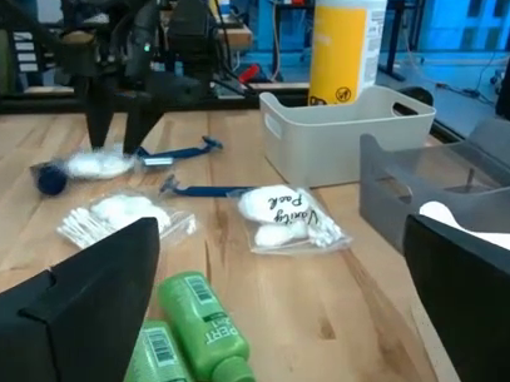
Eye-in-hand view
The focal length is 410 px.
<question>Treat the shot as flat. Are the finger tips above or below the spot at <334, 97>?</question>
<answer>below</answer>
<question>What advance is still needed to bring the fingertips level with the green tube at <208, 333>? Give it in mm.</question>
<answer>105</answer>
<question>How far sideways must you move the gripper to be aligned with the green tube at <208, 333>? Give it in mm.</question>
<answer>left 38</answer>
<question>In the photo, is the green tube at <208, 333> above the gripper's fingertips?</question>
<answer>no</answer>
